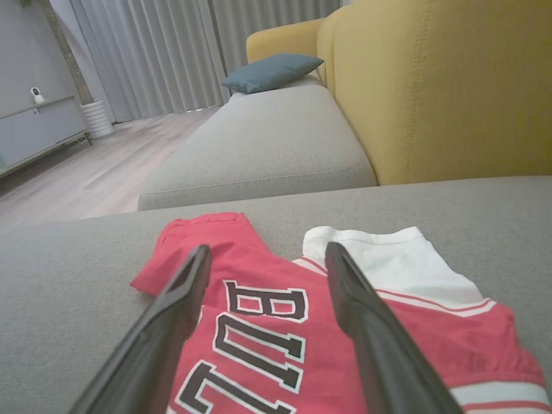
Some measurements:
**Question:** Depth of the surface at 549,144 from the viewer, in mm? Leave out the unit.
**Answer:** 474

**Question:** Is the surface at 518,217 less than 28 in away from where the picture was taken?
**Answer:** Yes.

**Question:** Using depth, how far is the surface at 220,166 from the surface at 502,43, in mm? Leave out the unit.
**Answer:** 528

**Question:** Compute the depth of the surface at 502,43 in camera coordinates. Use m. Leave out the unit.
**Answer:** 0.411

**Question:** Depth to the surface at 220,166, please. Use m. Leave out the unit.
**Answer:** 0.660

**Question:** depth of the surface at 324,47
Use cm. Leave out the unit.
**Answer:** 172.0

